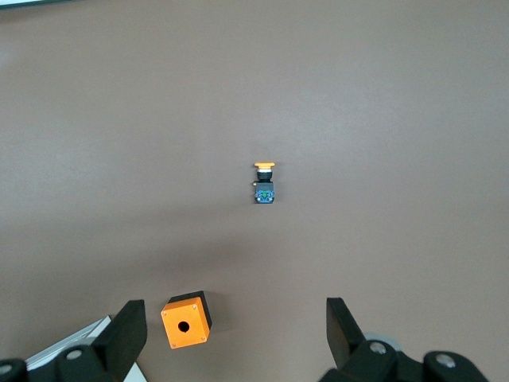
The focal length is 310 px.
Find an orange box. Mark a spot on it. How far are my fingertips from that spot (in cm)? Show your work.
Where the fingertips would meet: at (236, 304), depth ≈ 16.4 cm
Orange box: at (187, 320), depth ≈ 57.6 cm
Forward = object depth - fingertip depth = 57.6 - 16.4 = 41.2 cm
Right of the fingertips ≈ -11.9 cm
Down from the fingertips ≈ 18.1 cm
Total distance = sqrt(forward^2 + right^2 + down^2) = sqrt(41.2^2 + (-11.9)^2 + 18.1^2) = 46.5 cm
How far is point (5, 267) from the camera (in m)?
0.645
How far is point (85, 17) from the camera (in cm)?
58.6
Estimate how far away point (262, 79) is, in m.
0.585
